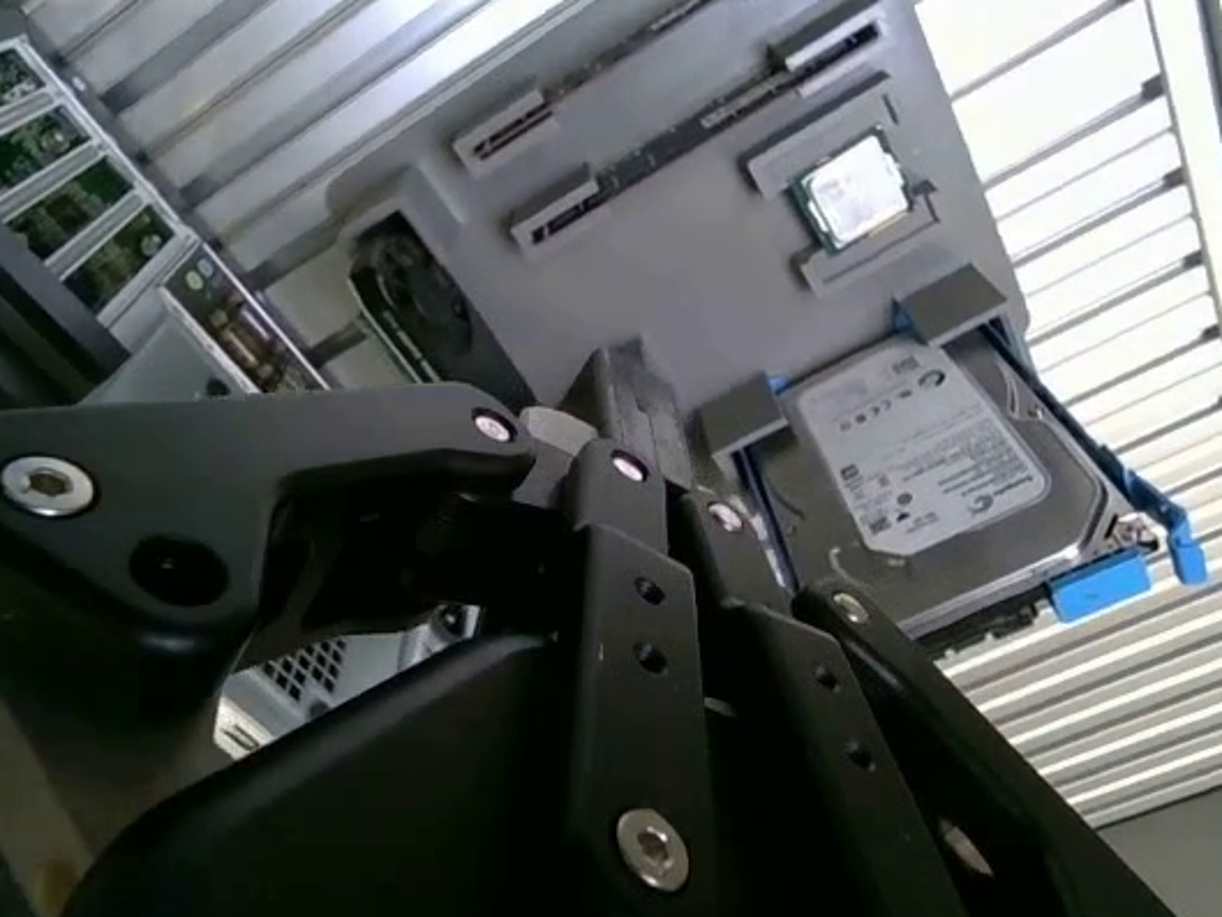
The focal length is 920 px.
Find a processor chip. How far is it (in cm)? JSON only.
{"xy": [851, 195], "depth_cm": 33.7}
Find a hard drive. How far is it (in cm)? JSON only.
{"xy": [929, 483], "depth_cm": 30.8}
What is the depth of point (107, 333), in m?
0.24
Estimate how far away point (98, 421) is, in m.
0.08
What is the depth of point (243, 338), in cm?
33.9
